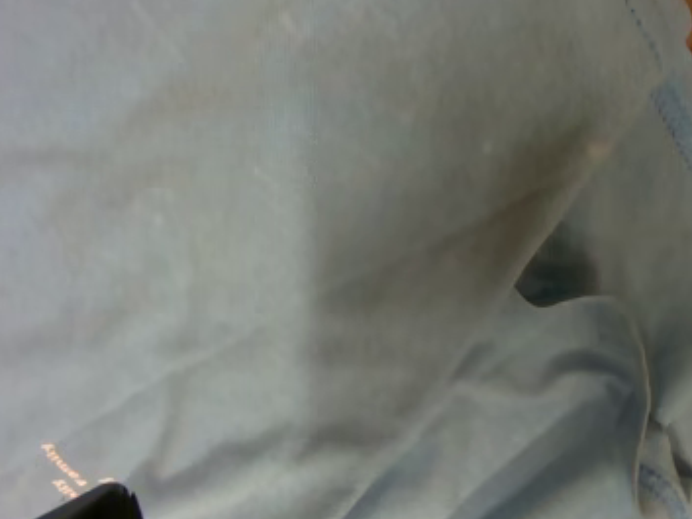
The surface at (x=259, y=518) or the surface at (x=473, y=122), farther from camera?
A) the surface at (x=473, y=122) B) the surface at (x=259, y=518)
B
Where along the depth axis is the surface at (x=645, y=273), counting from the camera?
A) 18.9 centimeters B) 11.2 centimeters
A
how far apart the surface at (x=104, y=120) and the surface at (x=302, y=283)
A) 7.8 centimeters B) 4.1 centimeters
A
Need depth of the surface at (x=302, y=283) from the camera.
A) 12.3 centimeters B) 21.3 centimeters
B
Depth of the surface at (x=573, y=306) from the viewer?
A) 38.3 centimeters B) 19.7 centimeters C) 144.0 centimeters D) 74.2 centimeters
B
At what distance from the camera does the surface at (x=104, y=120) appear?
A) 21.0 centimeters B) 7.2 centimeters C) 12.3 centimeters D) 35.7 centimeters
A
